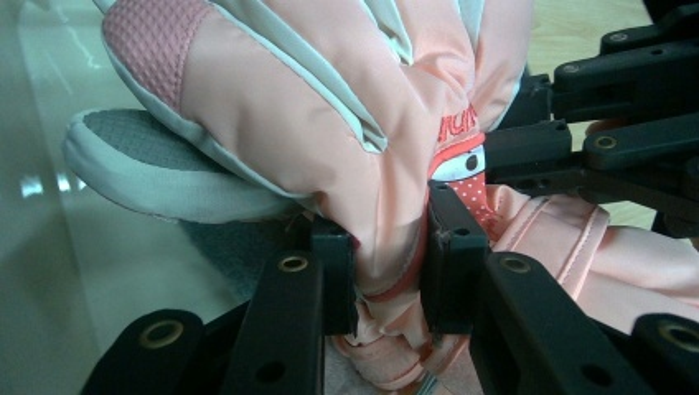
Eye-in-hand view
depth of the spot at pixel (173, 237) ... 15 centimetres
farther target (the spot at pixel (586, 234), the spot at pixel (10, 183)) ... the spot at pixel (10, 183)
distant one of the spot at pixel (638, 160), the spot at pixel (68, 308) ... the spot at pixel (68, 308)
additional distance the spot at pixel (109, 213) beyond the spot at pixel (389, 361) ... 4 centimetres
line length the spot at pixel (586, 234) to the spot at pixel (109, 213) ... 17 centimetres
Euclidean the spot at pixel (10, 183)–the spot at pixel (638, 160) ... 20 centimetres
